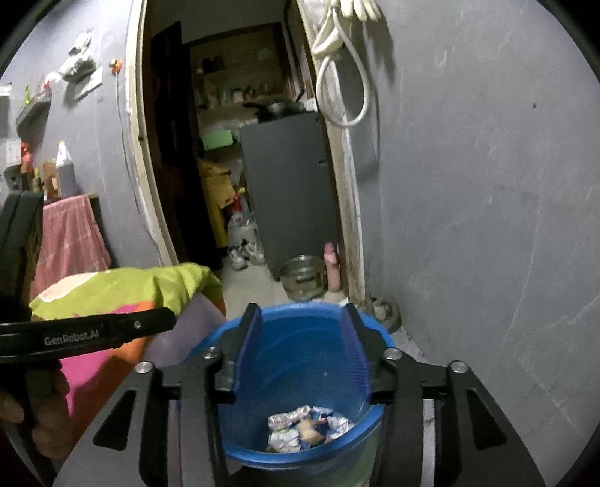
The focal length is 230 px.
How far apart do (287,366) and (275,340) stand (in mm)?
63

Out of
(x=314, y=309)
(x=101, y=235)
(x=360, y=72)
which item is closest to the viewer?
(x=314, y=309)

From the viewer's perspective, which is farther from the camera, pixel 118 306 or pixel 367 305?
pixel 367 305

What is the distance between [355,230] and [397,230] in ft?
0.546

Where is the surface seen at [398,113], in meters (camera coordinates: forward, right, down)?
(0.511, 0.277, -0.377)

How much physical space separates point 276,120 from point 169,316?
3.479ft

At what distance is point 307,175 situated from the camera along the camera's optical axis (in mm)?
1094

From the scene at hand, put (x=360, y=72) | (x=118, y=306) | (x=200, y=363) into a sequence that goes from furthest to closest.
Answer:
(x=360, y=72), (x=118, y=306), (x=200, y=363)

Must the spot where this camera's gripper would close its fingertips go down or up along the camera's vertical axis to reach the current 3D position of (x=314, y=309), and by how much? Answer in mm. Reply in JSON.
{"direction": "down", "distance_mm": 57}

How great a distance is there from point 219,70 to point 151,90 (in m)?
1.268

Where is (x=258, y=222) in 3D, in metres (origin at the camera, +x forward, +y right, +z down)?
(1.126, -0.195, -0.135)

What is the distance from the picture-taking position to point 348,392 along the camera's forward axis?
0.356 m

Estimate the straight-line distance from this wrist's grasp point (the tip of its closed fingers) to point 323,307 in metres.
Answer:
0.231

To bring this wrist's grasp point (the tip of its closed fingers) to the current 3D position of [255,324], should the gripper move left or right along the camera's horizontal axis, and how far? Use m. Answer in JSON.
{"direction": "left", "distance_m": 0.020}

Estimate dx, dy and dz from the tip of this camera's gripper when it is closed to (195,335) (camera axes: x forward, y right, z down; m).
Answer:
(0.159, -0.146, 0.085)

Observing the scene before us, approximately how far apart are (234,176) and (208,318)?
1.549 m

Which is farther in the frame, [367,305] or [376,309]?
[367,305]

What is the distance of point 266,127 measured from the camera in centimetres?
97.7

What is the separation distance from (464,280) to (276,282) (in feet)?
3.265

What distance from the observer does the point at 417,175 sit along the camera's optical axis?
0.525 meters

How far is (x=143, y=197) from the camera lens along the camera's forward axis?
0.678 m

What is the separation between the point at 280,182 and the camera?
1082mm

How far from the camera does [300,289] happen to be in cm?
102.3

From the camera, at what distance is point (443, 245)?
48.6cm

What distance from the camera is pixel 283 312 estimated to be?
364 millimetres

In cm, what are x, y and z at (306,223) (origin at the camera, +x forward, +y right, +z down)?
(116.8, 4.5, -13.5)

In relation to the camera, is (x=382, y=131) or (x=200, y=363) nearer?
(x=200, y=363)
